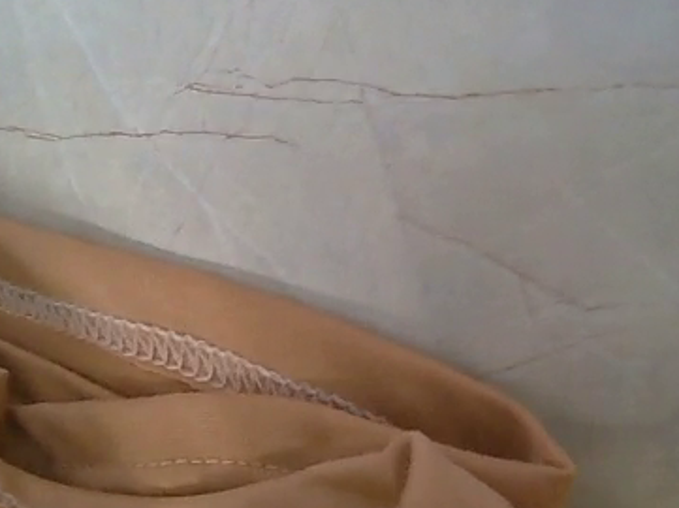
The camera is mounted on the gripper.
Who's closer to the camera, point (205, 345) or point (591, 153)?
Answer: point (591, 153)
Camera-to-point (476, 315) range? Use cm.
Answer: 9.3
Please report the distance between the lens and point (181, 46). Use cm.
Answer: 11.3
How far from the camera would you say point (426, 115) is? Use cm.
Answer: 9.5
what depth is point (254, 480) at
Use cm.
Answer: 10.0
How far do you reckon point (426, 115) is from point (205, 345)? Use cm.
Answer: 4.5
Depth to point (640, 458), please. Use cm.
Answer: 8.4
